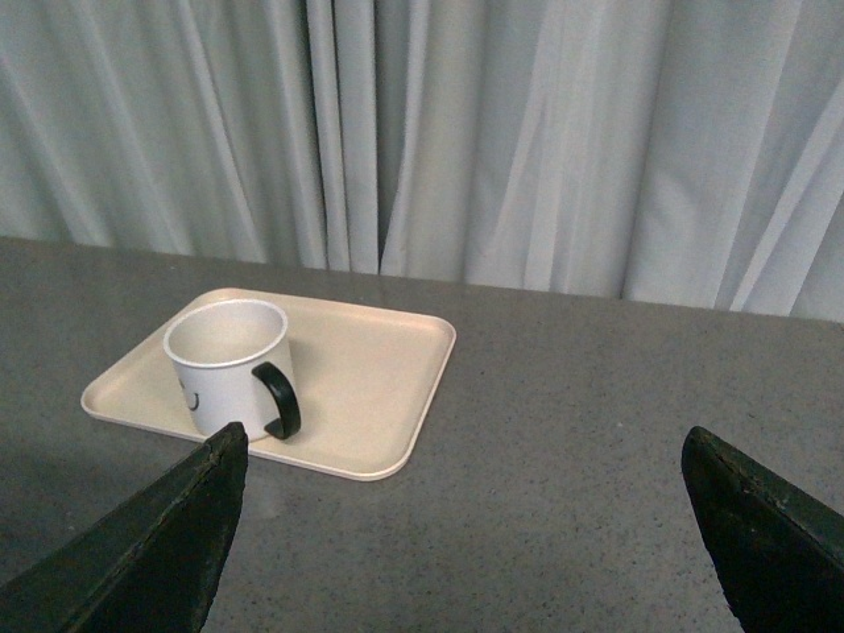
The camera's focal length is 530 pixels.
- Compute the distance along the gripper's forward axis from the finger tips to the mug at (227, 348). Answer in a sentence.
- The along-axis distance from the fingertips to the mug at (227, 348) works out to 12.2 in.
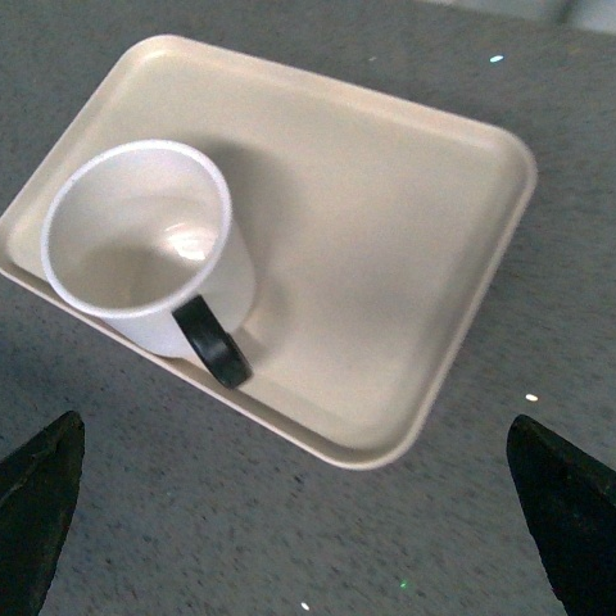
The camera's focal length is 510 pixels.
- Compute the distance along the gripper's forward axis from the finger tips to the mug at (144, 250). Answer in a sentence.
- The along-axis distance from the fingertips to the mug at (144, 250) works out to 9.1 in.
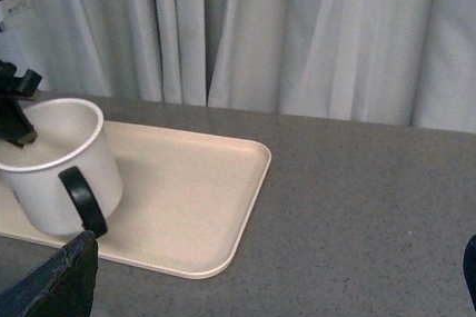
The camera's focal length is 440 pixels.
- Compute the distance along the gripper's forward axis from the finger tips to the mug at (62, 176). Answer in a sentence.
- The along-axis distance from the fingertips to the mug at (62, 176) works out to 8.6 in.
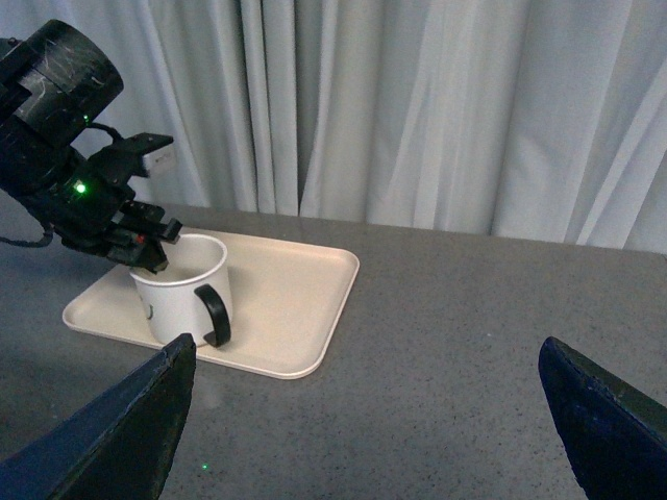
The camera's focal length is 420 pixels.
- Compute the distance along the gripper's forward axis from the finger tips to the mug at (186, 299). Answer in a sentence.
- The along-axis distance from the fingertips to the mug at (186, 299) works out to 9.4 in.
